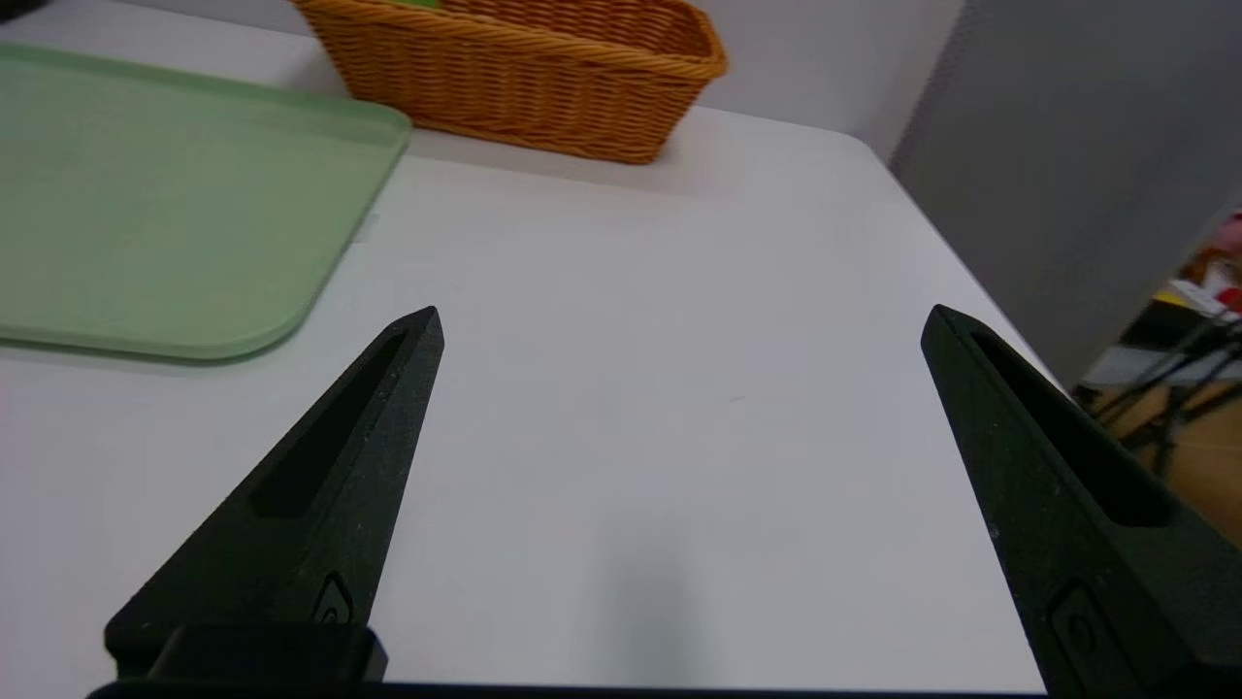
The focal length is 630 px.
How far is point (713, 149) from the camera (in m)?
0.53
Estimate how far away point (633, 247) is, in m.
0.38
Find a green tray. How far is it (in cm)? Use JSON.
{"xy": [191, 183], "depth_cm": 34.2}
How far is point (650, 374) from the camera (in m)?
0.30
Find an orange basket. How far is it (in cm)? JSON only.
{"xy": [571, 76], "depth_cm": 41.2}
